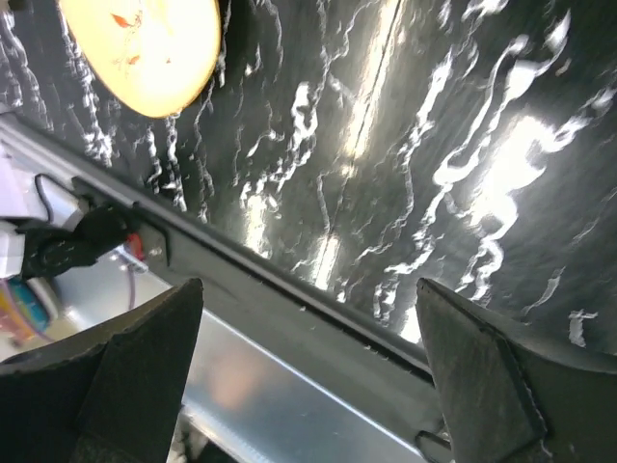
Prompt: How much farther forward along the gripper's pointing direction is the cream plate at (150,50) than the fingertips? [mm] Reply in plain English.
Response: 299 mm forward.

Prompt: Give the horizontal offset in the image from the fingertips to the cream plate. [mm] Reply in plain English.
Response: Something like 158 mm left.

